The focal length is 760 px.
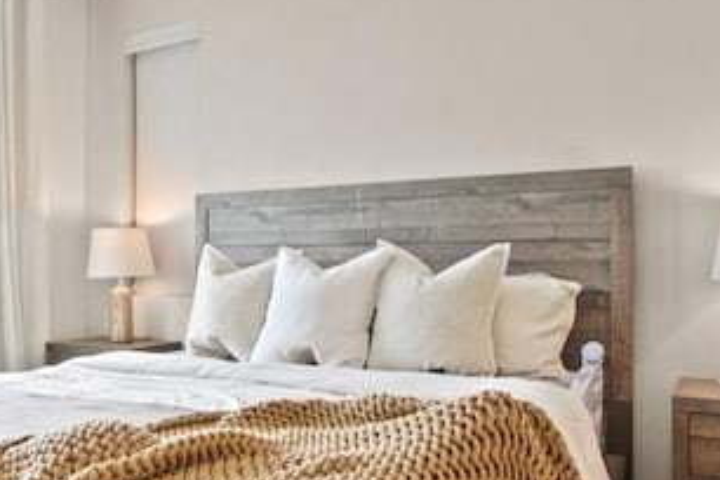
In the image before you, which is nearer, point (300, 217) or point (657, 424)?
point (657, 424)

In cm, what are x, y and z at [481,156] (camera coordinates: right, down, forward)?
(49, -34, 322)

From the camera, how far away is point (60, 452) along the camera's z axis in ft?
3.65

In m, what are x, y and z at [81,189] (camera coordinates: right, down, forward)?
(-1.61, -0.29, 4.25)

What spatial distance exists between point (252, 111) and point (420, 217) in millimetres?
1088

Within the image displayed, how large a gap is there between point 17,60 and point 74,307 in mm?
1372

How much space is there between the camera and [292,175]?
3.65 metres

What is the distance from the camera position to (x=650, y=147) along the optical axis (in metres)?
2.94

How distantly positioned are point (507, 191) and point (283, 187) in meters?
1.11

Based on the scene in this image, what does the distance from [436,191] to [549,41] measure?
729mm

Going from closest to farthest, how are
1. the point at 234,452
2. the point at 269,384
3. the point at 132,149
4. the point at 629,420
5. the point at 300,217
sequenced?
the point at 234,452, the point at 269,384, the point at 629,420, the point at 300,217, the point at 132,149

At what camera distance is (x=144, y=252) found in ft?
12.7

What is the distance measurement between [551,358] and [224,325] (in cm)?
126

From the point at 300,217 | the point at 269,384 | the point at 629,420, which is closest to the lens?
the point at 269,384

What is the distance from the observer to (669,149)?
2908 millimetres

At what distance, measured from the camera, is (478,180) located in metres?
3.14

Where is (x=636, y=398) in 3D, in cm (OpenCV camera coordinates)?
(100, 59, 291)

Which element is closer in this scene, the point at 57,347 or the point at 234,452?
the point at 234,452

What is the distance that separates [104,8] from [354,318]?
2.64 metres

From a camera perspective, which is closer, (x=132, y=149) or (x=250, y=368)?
(x=250, y=368)

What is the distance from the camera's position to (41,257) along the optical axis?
12.8 ft

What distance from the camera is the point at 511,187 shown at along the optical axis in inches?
121

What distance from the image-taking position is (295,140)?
12.0ft
